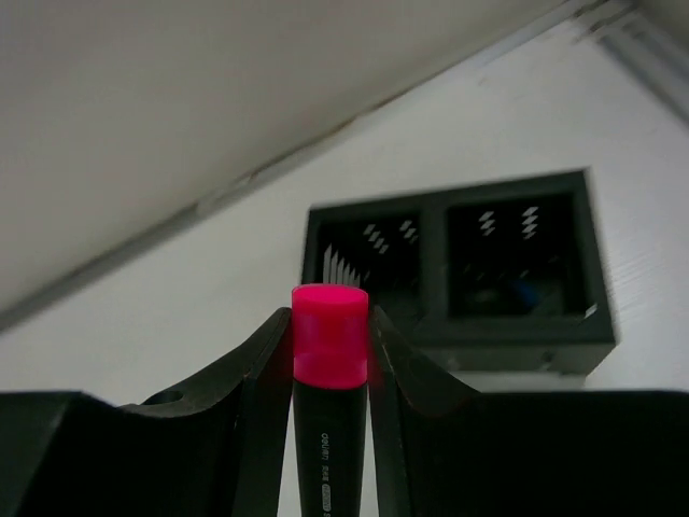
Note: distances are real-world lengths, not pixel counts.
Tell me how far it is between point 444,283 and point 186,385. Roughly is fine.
Just about 8 in.
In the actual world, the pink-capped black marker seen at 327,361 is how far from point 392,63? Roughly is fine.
Around 17 in, point to point.
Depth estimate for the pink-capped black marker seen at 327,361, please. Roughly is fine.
5 in from the camera.
